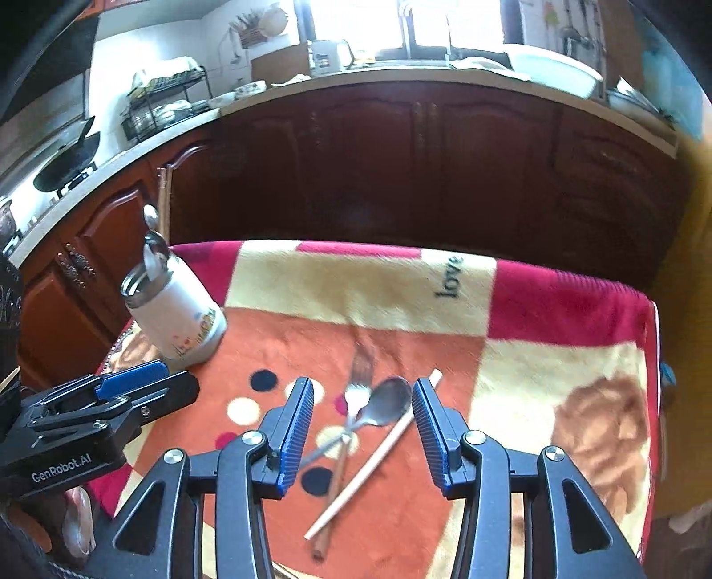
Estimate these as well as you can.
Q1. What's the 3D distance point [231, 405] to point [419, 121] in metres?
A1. ~0.879 m.

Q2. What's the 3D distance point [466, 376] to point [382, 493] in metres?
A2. ~0.138 m.

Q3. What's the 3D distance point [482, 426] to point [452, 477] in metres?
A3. ~0.190 m.

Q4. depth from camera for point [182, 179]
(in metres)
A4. ~0.773 m.

